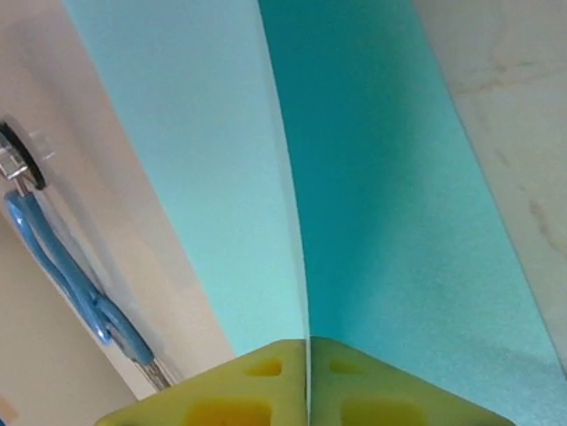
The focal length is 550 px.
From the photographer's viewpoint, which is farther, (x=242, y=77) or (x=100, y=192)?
(x=100, y=192)

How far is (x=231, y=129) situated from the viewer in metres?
0.113

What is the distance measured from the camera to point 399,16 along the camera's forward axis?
6.4cm

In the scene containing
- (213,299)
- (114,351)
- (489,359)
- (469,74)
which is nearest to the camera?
(469,74)

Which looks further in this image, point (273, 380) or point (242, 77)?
point (242, 77)

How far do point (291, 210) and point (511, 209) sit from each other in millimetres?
50

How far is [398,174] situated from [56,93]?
15.6 centimetres

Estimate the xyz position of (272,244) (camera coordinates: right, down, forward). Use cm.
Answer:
(-0.3, 0.7, 13.0)

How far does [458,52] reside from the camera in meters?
0.062

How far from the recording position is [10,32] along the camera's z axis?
0.644 feet

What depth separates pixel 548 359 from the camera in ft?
0.266

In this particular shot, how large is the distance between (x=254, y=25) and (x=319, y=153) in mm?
23

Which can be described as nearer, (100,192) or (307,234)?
(307,234)

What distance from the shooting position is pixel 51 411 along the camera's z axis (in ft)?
2.224

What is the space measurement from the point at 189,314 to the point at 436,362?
0.150 metres

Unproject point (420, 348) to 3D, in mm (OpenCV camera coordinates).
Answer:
(26, 25, 105)

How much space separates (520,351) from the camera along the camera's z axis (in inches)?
3.32

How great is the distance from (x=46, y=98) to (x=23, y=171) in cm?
11.5

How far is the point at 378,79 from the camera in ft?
0.238

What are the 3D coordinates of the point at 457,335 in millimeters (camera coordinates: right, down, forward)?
(29, 21, 93)

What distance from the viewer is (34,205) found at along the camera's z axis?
0.335m

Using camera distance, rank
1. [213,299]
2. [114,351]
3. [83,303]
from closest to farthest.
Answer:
1. [213,299]
2. [83,303]
3. [114,351]
